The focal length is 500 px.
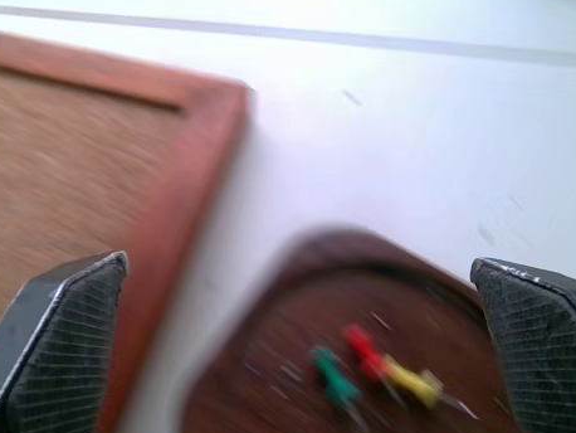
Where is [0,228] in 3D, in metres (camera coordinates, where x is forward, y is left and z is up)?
(0.144, 0.089, -0.003)

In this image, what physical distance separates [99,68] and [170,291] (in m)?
0.095

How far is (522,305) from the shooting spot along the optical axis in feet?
0.287

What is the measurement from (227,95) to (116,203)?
0.054 metres

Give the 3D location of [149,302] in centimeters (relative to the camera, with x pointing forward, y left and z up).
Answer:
(13.0, 3.8, -2.3)

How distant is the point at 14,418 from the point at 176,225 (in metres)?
0.091

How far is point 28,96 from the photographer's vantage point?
0.174 m

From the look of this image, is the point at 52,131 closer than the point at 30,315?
No

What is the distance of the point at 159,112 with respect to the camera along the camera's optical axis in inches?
6.73

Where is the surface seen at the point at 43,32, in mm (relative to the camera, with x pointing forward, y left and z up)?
(206, 104, 79)

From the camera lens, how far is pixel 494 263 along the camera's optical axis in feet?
0.321

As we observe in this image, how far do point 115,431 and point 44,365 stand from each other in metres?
0.069

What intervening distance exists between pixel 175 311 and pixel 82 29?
0.139 meters

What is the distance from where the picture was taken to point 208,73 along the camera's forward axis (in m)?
0.190

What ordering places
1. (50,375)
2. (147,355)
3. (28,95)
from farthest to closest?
(28,95) > (147,355) > (50,375)

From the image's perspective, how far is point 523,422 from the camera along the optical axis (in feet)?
0.281

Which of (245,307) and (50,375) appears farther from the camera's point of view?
(245,307)

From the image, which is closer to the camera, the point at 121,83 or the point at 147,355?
the point at 147,355

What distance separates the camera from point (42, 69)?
0.179m

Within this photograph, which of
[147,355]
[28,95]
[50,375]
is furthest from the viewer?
[28,95]

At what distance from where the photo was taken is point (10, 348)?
58 mm

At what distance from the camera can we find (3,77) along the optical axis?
179 mm

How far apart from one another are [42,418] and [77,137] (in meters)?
0.124
